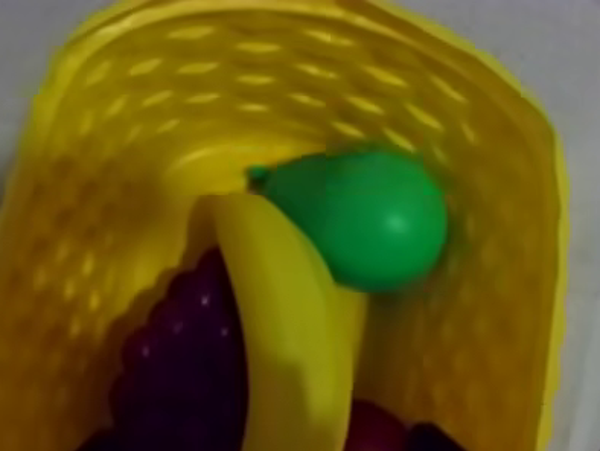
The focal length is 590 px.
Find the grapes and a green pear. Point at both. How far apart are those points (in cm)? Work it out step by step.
Grapes: at (183, 381), depth ≈ 23.0 cm
Green pear: at (373, 215), depth ≈ 24.2 cm
Offset across the image ≈ 10.3 cm
Depth offset = 24.2 − 23.0 = 1.2 cm
Distance = √(offset across the image² + depth offset²) = √(10.3² + 1.2²) = 10.4 cm
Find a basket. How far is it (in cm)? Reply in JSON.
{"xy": [474, 185], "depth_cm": 24.4}
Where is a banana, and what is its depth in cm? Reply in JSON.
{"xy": [282, 352], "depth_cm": 21.7}
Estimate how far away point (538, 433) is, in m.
0.186
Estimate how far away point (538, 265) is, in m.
0.206
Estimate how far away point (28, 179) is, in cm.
17.8
